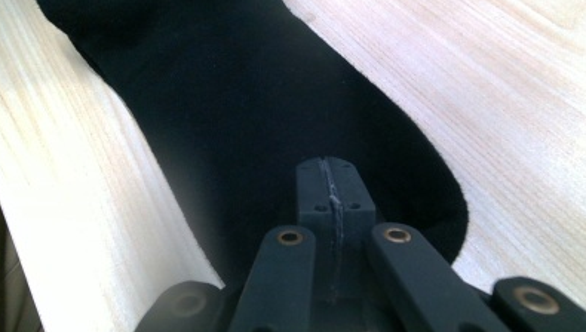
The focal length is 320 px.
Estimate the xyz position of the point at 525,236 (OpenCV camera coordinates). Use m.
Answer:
(0.080, 0.024, 0.109)

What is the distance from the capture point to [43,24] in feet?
0.55

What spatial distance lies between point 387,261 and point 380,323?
1.5 cm

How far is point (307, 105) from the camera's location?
4.76 inches

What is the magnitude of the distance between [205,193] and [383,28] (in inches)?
4.29

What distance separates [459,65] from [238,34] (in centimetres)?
9.7

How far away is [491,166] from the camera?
0.12 metres

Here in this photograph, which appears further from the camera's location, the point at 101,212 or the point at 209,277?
the point at 101,212

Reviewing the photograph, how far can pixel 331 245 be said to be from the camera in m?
0.08

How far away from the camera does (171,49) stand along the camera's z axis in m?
0.14

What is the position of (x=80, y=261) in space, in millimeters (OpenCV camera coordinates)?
(-78, 35, 118)

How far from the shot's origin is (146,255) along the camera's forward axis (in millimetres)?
117

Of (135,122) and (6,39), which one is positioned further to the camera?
(6,39)

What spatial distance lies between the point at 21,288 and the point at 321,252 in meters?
0.27

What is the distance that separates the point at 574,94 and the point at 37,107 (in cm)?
23.1

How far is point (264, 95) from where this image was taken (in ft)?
0.41

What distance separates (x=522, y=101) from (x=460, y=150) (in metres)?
0.04

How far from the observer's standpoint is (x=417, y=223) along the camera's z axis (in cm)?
9.9

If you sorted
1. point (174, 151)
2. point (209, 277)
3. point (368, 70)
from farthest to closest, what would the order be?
1. point (368, 70)
2. point (174, 151)
3. point (209, 277)

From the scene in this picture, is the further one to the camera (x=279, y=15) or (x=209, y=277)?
(x=279, y=15)

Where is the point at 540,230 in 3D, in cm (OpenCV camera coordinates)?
(8.5, 2.2, 10.9)

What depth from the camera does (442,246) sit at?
97mm

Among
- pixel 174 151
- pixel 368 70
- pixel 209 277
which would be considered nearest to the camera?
pixel 209 277
